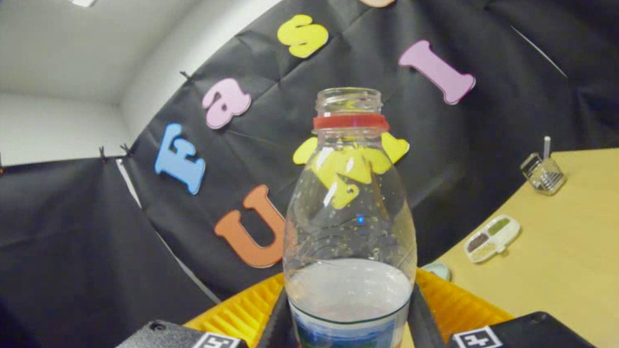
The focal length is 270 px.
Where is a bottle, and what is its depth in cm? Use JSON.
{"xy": [350, 248], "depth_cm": 9.6}
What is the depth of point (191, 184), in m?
1.072
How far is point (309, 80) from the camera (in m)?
1.025
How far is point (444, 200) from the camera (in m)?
0.848
